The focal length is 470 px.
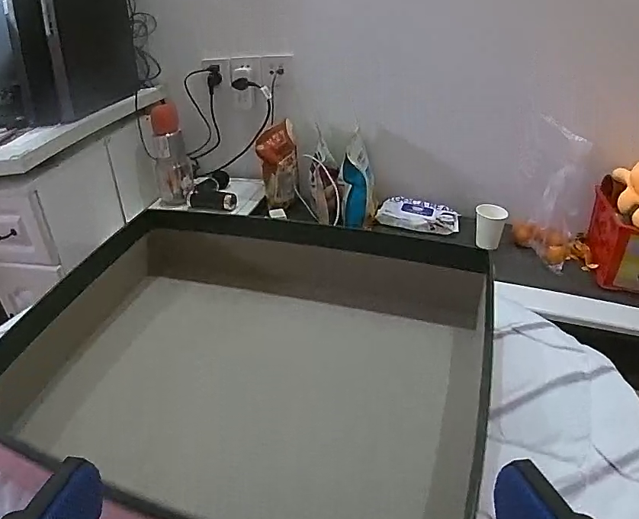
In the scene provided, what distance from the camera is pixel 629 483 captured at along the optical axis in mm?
203

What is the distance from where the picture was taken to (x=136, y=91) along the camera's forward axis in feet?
3.674

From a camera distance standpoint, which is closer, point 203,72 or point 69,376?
point 69,376

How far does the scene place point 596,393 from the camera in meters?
0.262

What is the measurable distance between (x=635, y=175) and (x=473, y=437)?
931 millimetres

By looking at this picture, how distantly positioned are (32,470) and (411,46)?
1059 millimetres

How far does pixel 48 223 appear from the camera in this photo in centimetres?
85.6

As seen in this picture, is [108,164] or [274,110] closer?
[108,164]

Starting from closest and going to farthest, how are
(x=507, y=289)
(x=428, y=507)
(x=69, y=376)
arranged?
1. (x=428, y=507)
2. (x=69, y=376)
3. (x=507, y=289)

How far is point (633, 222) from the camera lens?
0.818m

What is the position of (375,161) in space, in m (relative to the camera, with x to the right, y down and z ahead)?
(0.140, -0.245, 1.155)

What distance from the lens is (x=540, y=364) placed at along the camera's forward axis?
288 mm

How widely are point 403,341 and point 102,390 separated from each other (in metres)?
0.204

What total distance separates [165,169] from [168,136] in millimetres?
94

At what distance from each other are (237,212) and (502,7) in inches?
31.06

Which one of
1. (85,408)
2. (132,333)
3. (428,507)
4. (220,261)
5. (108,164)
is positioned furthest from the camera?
(108,164)

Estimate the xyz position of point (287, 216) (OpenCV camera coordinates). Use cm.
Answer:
(-7.9, -10.6, 116.4)

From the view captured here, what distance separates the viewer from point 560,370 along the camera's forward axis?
11.07 inches

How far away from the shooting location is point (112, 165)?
3.405ft

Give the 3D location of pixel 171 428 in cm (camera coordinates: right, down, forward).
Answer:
(-8.6, 9.7, 25.0)

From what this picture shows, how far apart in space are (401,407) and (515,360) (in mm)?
93

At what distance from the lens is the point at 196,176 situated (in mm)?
1286

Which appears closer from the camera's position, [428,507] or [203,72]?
[428,507]
